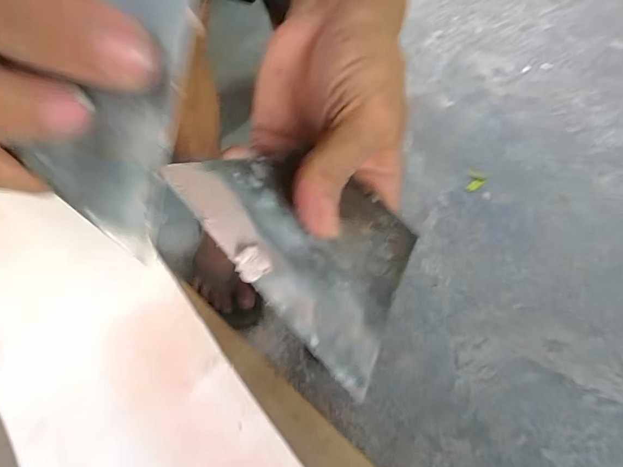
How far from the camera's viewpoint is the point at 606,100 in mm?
1159

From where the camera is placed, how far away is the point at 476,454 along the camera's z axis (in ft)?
2.038

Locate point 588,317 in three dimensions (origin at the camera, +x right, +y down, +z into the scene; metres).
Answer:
(0.554, 0.170, 0.772)

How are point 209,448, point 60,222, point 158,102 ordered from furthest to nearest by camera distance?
point 60,222 > point 209,448 > point 158,102

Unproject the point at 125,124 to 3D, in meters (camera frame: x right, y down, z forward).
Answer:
(-0.054, -0.031, 0.109)

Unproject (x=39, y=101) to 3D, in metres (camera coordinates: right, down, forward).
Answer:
(-0.071, -0.034, 0.099)

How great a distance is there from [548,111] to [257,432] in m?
1.277

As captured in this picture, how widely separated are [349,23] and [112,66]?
0.124m

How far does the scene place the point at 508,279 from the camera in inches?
33.11

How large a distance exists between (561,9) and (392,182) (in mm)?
1764

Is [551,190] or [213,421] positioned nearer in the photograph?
[213,421]

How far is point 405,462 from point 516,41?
1368 mm

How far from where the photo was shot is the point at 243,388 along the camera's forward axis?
24.9cm

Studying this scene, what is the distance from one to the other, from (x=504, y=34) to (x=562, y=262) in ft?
2.946

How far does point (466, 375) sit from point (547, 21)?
4.458 feet

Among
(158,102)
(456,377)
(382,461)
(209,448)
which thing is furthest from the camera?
(456,377)

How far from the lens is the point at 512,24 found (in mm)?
1360

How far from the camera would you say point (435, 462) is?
0.617m

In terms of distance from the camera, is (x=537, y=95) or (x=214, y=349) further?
(x=537, y=95)

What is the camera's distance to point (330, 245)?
0.560ft

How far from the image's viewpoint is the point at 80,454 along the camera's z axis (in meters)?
0.228

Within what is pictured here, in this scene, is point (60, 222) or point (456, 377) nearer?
point (60, 222)

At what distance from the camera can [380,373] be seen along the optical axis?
2.303ft
